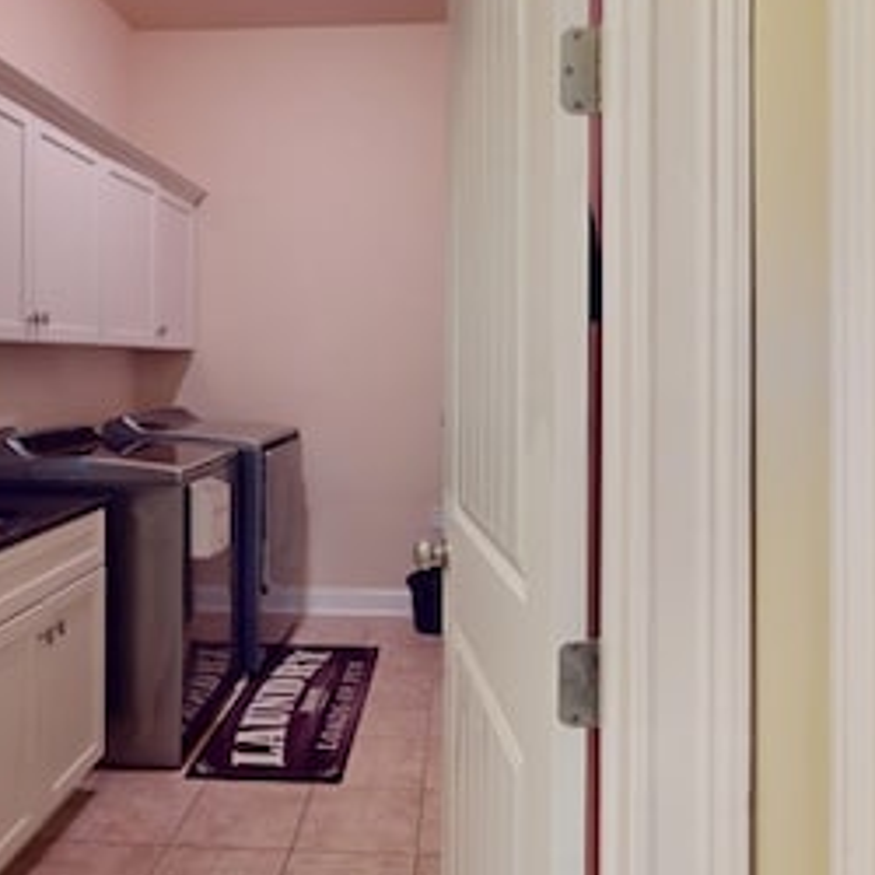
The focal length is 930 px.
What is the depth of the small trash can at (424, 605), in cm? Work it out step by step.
Endpoints: (426, 565), (426, 635)
Physical size ≈ 29.8 cm
Size in pixels = 635 − 565 = 70 px
Distance = focal length × physical size ÷ size in pixels = 930 × 29.8 ÷ 70 = 395.9 cm
